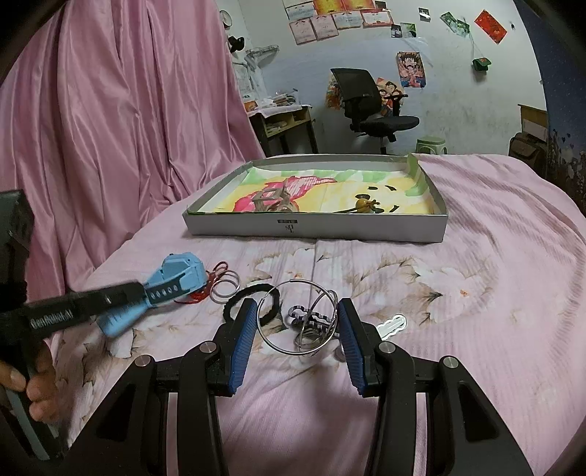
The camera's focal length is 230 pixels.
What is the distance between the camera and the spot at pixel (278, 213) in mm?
242 mm
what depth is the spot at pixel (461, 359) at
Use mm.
96 mm
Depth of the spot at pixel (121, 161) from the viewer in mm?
499 mm
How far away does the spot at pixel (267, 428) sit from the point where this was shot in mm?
89 mm
